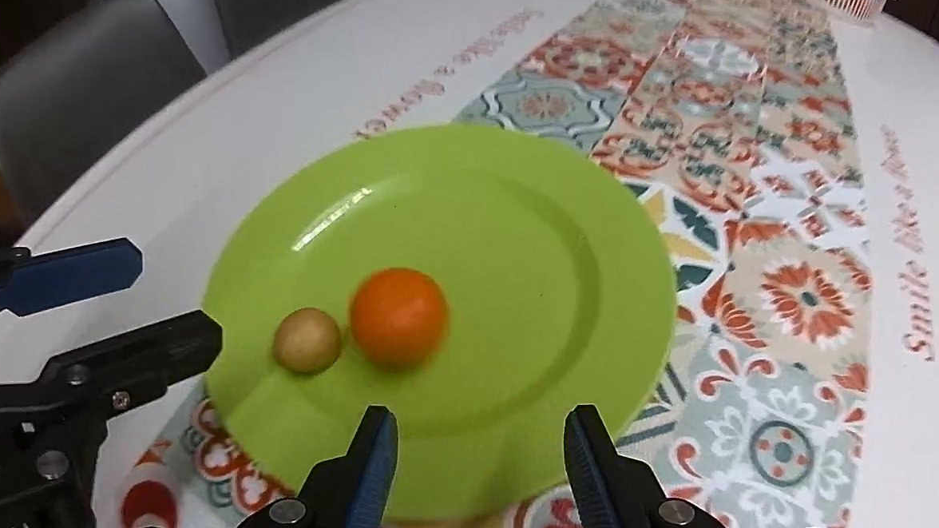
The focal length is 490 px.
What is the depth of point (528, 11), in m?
0.464
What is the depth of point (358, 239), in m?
0.251
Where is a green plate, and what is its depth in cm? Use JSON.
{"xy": [546, 260], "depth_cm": 23.5}
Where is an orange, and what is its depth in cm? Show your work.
Pixel: (400, 307)
Endpoints: (398, 268), (398, 368)
Span in pixels = 368 - 268 = 100 px
True span: about 4.0 cm
Depth = focal length * true span / span in pixels = 490 * 4.0 / 100 = 19.6 cm
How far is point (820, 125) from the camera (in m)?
0.321
